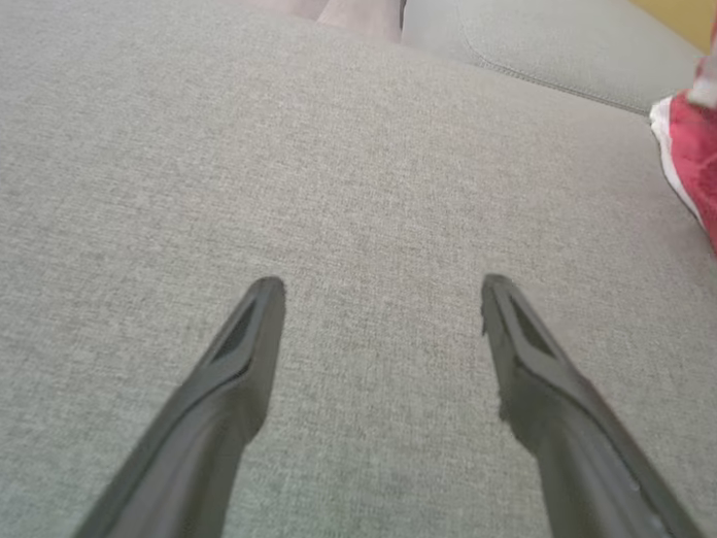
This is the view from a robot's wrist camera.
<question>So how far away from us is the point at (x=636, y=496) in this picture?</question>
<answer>about 6.1 centimetres</answer>
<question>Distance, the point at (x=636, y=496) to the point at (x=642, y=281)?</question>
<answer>about 18.6 centimetres</answer>
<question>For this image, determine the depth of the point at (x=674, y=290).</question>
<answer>about 22.2 centimetres</answer>
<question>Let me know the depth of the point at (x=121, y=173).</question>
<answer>about 19.8 centimetres</answer>
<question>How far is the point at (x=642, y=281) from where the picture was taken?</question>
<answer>about 22.1 centimetres</answer>
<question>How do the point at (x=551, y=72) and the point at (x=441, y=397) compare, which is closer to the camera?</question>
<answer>the point at (x=441, y=397)</answer>
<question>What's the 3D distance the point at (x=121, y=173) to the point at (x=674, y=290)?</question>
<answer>about 24.1 centimetres</answer>
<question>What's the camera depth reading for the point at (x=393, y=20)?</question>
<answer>about 177.6 centimetres</answer>
